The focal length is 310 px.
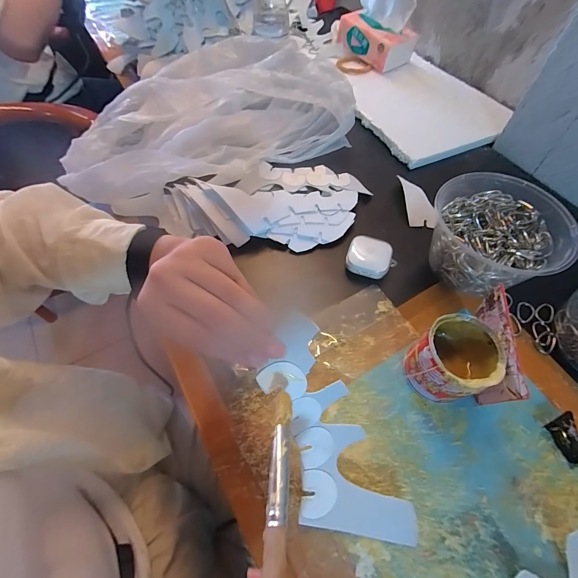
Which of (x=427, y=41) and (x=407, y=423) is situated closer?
(x=407, y=423)

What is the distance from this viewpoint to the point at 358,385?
1.024 ft

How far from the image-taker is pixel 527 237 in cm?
34.7

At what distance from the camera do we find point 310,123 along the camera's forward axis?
0.491 metres

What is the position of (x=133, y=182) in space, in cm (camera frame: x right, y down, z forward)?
(-20.0, -13.8, 40.7)

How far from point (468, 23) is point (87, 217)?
2.454ft

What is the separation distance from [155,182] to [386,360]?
14.12 inches

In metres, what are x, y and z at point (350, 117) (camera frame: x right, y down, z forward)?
(0.096, -0.264, 0.470)

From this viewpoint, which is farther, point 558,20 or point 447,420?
point 558,20

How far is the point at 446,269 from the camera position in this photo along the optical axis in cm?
36.1

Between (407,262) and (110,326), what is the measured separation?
1218 millimetres

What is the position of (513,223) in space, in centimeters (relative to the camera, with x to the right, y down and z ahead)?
(26.6, -7.7, 35.3)

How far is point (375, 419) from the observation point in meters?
0.296

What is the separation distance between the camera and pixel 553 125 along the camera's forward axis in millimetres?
440

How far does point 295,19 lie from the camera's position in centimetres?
66.6

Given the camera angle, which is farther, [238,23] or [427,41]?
[427,41]

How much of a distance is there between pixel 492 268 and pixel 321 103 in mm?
344

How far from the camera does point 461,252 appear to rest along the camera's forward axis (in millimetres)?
331

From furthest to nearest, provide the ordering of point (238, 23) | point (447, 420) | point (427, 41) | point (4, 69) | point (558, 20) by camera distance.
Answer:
point (4, 69)
point (427, 41)
point (238, 23)
point (558, 20)
point (447, 420)

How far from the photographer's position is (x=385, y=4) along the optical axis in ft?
1.952

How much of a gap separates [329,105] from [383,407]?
1.420 feet

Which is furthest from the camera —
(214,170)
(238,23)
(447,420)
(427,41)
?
(427,41)

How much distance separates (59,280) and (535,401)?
47.7cm
